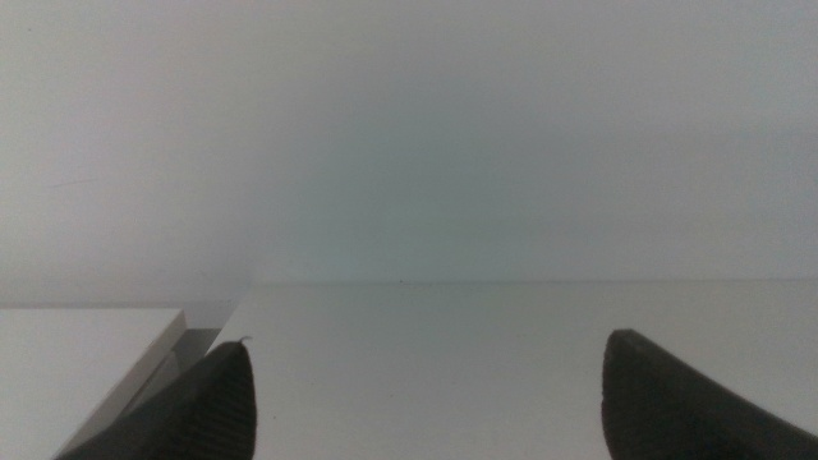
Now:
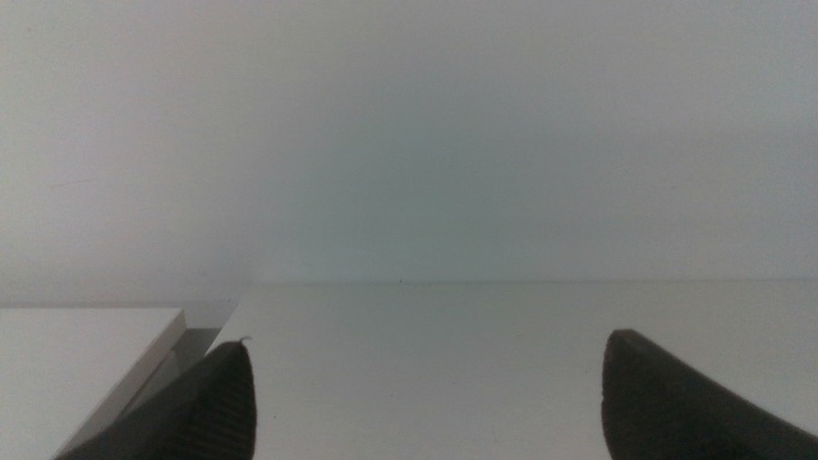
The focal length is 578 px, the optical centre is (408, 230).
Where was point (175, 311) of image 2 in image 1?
[175, 311]
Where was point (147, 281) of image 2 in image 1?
[147, 282]
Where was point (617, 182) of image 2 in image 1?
[617, 182]
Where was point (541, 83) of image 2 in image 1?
[541, 83]
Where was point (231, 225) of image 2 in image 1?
[231, 225]
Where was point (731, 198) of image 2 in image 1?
[731, 198]
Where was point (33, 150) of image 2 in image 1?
[33, 150]
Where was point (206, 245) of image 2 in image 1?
[206, 246]
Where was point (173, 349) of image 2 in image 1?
[173, 349]
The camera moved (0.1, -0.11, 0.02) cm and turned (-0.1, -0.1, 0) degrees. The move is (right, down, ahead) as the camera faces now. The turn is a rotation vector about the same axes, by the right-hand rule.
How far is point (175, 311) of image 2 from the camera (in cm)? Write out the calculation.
In image 1: (175, 311)
Lens distortion: small
Without the rotation = (175, 311) rotated by (0.1, 0.1, 0) degrees = (176, 310)
Shift in x = 176 - 175 = 1 px, too small to triangulate
Estimated depth ≈ 61.7 cm
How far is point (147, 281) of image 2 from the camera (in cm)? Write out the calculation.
In image 1: (147, 282)
Lens distortion: small
Without the rotation = (147, 282) rotated by (0.1, 0.1, 0) degrees = (148, 281)
Shift in x = 148 - 147 = 1 px, too small to triangulate
Estimated depth ≈ 68.4 cm
